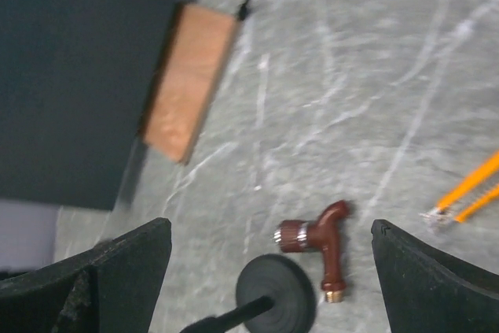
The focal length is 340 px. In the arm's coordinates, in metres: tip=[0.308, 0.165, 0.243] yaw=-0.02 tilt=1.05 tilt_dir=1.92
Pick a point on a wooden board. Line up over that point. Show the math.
Wooden board: pixel (203, 37)
Where the gripper would land: (402, 214)
Offset right in the picture: about -0.263 m
Offset up in the picture: about 0.250 m
Picture right, in the arm's axes = (cos(yaw), sin(yaw)) = (cos(-0.02), sin(-0.02)) = (1.000, -0.020)
Picture up, in the arm's axes = (-sin(yaw), cos(yaw)) = (0.020, 1.000)
Move = offset right * picture right + offset up * picture up = -0.263 * (1.000, -0.020) + 0.250 * (0.020, 1.000) = (-0.258, 0.255) m
Target = tip + move = (0.308, 0.165) + (-0.258, 0.255) = (0.050, 0.420) m
Length of the move = sqrt((-0.258)^2 + 0.255^2) = 0.363 m
Lined up before the move (within 0.02 m)? 0.363 >= 0.02, so no
